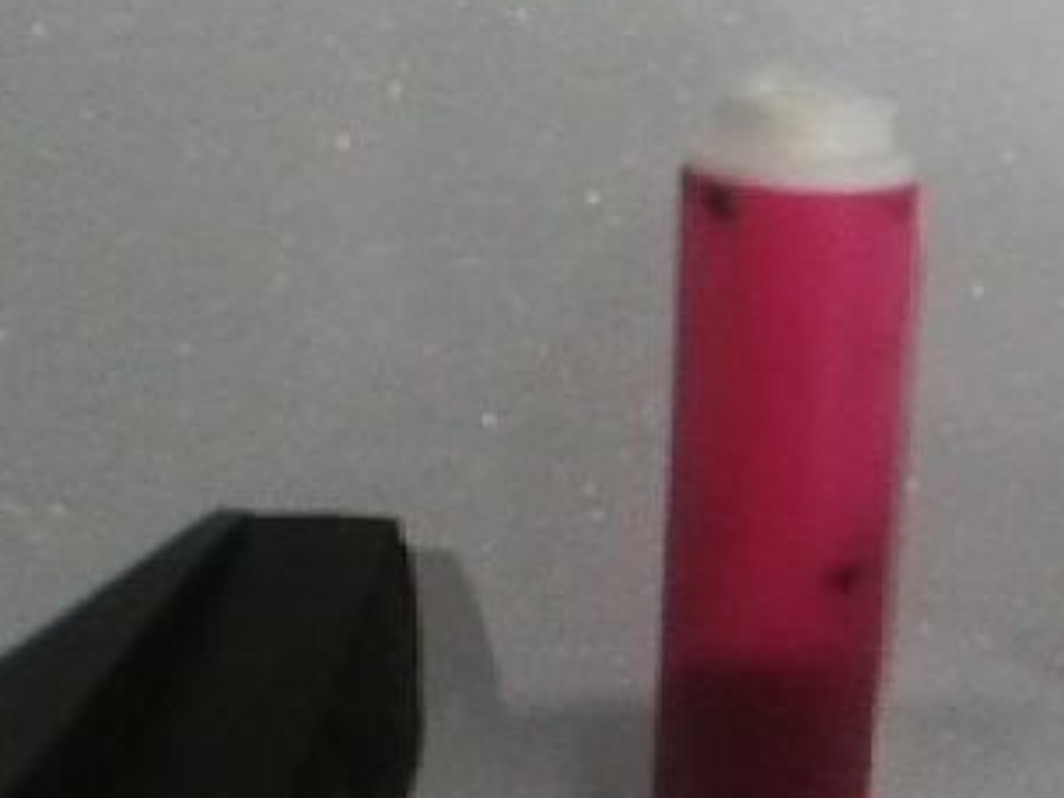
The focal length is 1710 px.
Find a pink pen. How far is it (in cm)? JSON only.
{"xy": [778, 663], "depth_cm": 10.9}
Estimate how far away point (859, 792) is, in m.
0.11
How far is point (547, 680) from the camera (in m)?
0.12
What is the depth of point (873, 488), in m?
0.11
